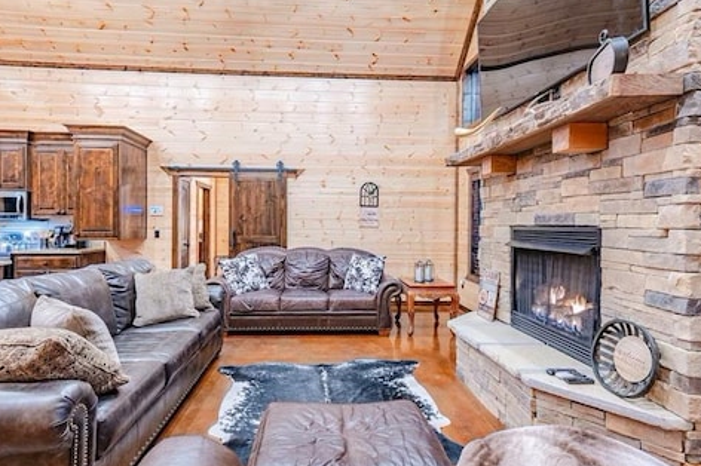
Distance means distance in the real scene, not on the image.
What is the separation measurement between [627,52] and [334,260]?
13.4 feet

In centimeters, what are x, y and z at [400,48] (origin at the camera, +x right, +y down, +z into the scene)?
(65, -248, 610)

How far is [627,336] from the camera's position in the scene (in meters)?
2.23

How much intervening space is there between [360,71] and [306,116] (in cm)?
98

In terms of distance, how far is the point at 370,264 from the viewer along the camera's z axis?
552 centimetres

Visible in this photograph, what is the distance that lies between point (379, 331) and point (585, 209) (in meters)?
3.01

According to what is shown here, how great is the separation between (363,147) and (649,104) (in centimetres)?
468

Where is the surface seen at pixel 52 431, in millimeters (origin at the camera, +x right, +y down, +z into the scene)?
(-1002, 665, 1495)

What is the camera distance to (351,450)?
1680mm

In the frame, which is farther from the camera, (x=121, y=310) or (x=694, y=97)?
(x=121, y=310)

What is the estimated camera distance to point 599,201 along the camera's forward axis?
2.51 meters

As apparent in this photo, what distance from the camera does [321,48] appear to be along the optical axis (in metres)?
6.04

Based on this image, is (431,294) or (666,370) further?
(431,294)

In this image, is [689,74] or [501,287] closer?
[689,74]

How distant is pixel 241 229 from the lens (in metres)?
6.45

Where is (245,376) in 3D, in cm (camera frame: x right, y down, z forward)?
(-86, 117, 369)

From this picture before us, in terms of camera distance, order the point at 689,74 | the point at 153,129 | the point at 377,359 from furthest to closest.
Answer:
the point at 153,129 > the point at 377,359 > the point at 689,74

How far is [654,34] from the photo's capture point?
2147 mm

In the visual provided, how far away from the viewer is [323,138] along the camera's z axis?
257 inches

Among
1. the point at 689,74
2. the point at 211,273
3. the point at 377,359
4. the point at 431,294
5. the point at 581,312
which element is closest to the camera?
the point at 689,74

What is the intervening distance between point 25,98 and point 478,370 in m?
6.65

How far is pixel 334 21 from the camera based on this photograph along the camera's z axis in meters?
5.67

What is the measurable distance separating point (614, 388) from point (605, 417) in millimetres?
146
